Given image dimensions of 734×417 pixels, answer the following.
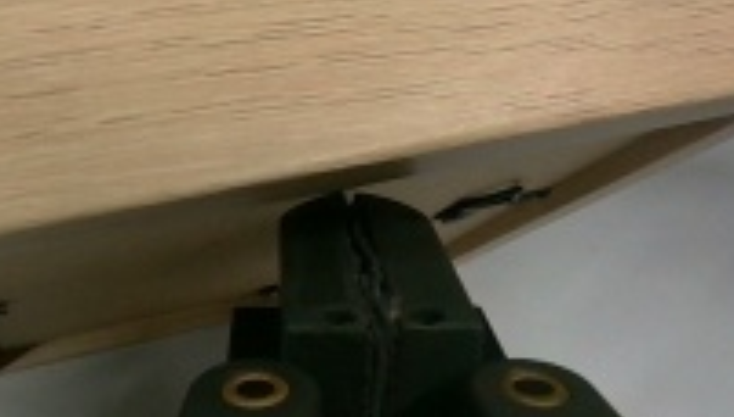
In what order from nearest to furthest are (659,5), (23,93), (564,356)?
(23,93), (659,5), (564,356)

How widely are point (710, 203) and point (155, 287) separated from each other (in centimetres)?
17.1

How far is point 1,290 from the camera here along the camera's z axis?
10.9 cm

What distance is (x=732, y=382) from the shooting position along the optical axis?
7.97 inches

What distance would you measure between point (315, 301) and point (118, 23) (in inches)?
1.19

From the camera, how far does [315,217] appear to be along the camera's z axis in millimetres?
83

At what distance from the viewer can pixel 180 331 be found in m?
0.175

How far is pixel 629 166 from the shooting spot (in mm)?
142

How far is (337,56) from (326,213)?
0.062 feet

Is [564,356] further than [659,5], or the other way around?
[564,356]

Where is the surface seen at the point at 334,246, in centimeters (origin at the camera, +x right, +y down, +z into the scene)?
(-0.4, 0.4, 8.0)

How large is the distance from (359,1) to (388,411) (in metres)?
0.038

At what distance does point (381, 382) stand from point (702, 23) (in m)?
0.058

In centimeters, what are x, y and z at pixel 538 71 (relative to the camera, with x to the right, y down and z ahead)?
(1.6, -1.3, 7.9)

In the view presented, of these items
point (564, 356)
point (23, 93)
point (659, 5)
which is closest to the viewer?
point (23, 93)

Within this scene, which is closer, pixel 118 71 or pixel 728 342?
pixel 118 71

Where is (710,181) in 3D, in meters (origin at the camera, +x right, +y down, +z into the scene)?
(0.099, -0.008, 0.244)

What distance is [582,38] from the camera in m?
0.082

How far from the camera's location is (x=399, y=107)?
0.072 m

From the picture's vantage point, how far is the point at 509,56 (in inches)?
3.06

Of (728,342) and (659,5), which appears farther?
(728,342)

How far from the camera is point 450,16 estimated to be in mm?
76
